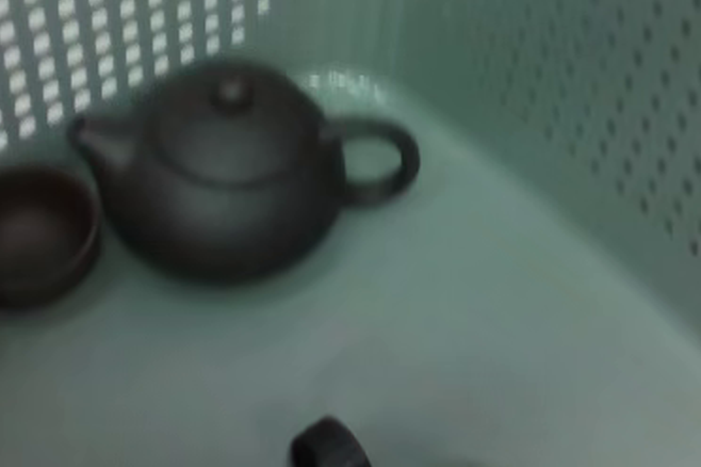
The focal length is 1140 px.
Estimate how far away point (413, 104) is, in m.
0.452
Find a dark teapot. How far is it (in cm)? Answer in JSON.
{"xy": [223, 183], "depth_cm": 35.5}
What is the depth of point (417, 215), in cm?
41.6
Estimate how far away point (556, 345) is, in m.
0.386
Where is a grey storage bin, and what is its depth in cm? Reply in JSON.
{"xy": [651, 292], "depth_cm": 39.9}
